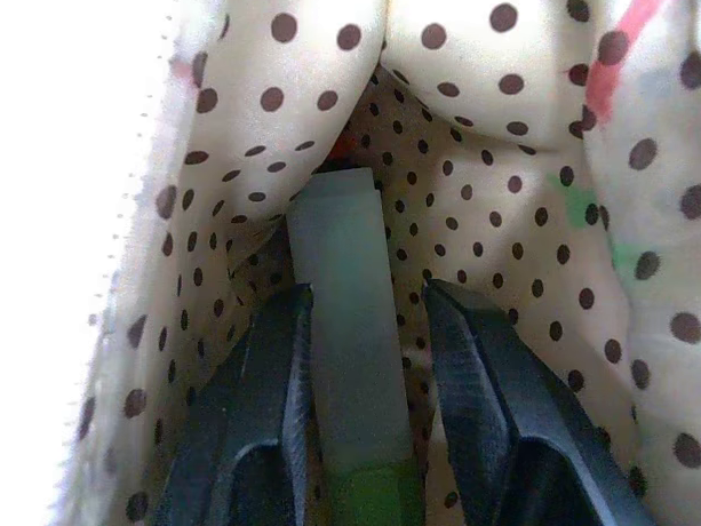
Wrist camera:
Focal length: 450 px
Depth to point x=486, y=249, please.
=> ~0.107 m.
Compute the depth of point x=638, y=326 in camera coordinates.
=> ~0.065 m.
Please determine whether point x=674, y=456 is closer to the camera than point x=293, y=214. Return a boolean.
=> True
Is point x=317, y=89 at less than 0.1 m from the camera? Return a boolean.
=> True
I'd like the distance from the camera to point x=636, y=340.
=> ~0.066 m.
